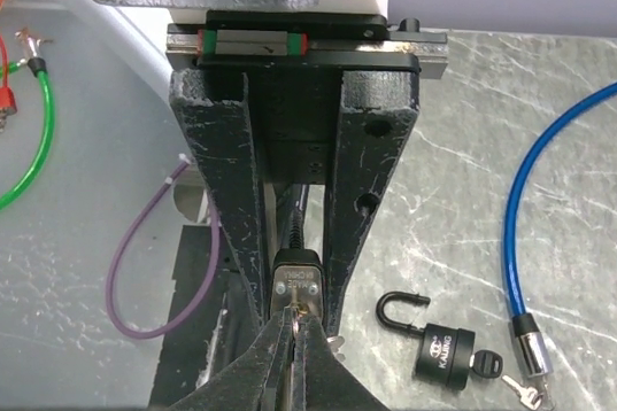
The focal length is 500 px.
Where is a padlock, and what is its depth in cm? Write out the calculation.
Position in the image: (446, 363)
Edges: (413, 372), (447, 327)
Span in the image = √((447 - 413)² + (372 - 327)²) = 56 px
True span ≈ 5.5 cm
Distance = focal length · true span / span in the image = 500 · 5.5 / 56 = 49.1 cm
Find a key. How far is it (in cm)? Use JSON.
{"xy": [530, 397], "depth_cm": 47.9}
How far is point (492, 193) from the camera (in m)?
0.555
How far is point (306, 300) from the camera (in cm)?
16.5
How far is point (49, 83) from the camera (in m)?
0.647
